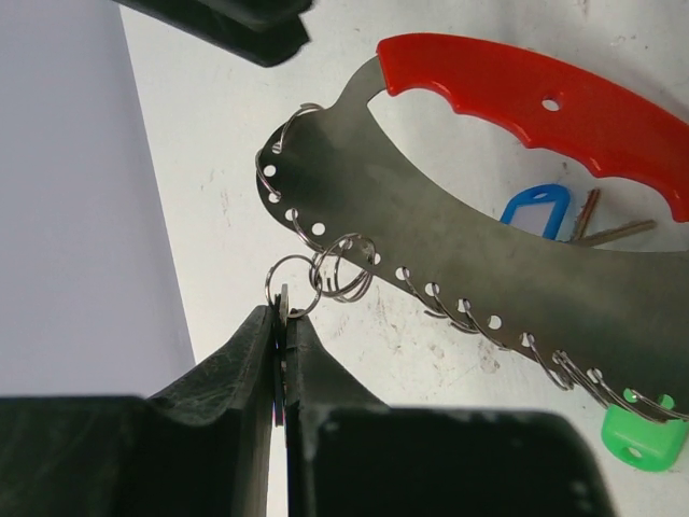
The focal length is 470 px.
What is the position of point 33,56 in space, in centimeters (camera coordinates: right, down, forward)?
(-38.6, -25.2, 54.2)

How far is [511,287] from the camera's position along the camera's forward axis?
0.144 m

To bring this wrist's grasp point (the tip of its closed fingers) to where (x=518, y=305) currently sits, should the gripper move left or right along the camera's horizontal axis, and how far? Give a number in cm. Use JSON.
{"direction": "right", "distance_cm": 7.1}

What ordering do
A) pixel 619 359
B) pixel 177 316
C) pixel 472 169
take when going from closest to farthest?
pixel 619 359
pixel 472 169
pixel 177 316

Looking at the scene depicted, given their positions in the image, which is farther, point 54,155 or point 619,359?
point 54,155

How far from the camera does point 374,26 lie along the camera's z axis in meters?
0.246

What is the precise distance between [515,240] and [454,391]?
127 mm

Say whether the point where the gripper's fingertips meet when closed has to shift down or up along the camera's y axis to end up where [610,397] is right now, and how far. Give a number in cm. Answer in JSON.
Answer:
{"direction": "down", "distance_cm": 2.2}

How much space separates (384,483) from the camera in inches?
1.17

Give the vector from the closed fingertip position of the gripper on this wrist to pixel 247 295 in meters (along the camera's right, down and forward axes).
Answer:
(-0.074, 0.017, 0.290)

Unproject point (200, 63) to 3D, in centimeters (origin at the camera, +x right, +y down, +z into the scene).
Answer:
(-13.4, -18.2, 42.4)

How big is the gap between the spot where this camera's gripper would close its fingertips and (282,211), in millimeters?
34

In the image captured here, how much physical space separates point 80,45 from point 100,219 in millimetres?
229

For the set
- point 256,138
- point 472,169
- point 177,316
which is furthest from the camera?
point 177,316

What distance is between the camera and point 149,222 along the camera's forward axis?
0.617 meters

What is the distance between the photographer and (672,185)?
0.472ft

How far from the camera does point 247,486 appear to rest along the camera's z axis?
73 millimetres

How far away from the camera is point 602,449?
0.634 feet

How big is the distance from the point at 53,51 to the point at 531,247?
0.645 meters

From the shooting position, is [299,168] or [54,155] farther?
[54,155]

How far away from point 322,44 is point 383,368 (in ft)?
0.661

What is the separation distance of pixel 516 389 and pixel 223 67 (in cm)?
33.3

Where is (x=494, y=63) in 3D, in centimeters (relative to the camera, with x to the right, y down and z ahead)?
(4.4, -5.8, 14.3)

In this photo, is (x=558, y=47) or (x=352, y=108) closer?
(x=352, y=108)

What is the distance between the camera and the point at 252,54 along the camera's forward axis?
0.122 metres

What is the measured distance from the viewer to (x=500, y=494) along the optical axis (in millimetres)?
30

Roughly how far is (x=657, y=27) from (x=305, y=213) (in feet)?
0.405
